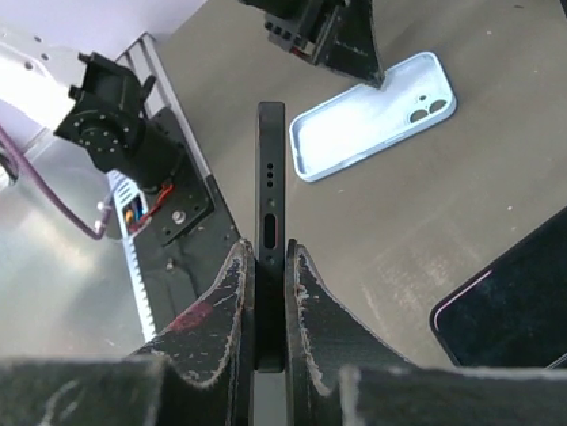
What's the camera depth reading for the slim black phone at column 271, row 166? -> approximately 14.0 cm
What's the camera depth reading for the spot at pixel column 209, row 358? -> approximately 7.5 cm
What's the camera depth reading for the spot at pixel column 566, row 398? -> approximately 3.4 cm
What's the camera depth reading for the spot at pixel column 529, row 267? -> approximately 33.3 cm
